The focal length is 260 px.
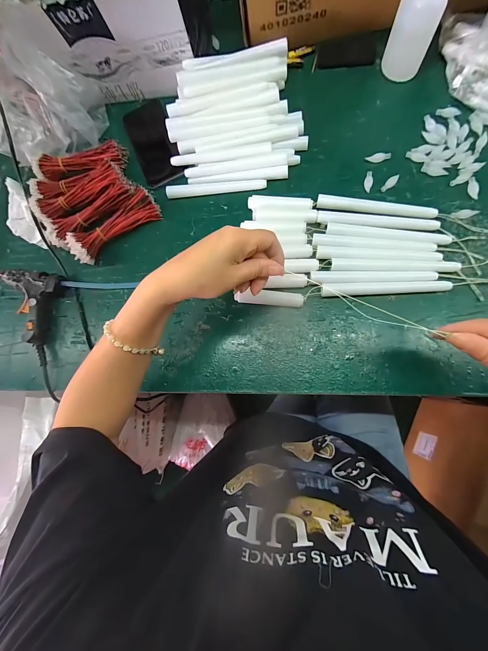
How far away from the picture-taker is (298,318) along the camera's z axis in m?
0.343

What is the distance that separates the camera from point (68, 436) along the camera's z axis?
0.826 ft

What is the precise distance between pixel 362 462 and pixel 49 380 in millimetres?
455

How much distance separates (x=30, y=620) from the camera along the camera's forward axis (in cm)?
15.3

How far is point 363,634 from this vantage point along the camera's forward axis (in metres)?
0.146

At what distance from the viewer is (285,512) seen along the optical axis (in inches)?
9.49

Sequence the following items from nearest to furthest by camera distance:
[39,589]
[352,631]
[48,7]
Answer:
[352,631] < [39,589] < [48,7]

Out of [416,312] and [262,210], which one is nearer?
[416,312]

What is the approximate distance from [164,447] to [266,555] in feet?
2.927

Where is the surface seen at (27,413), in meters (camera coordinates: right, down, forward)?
(-0.353, 0.144, 0.424)

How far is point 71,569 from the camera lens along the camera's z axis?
0.576ft

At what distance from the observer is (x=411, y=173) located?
352 mm

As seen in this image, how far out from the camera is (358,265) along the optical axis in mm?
332

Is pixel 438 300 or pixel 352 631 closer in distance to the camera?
pixel 352 631

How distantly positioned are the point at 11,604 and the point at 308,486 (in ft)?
0.828

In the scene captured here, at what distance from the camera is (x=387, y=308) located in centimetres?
33.0

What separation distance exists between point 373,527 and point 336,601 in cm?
8.9

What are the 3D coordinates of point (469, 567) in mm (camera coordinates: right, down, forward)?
(179, 192, 206)

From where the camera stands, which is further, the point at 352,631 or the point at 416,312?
the point at 416,312

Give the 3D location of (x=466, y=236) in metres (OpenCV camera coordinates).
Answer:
(0.282, -0.112, 0.329)

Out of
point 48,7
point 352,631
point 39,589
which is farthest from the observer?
point 48,7

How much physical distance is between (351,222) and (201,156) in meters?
0.241

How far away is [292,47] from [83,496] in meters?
0.643
